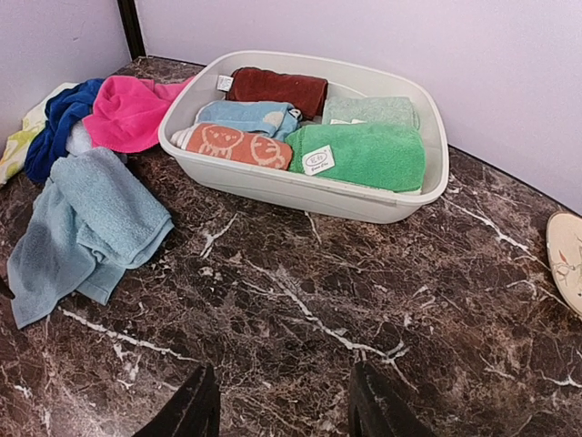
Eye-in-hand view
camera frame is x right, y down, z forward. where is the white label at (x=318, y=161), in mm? (40, -63, 339)
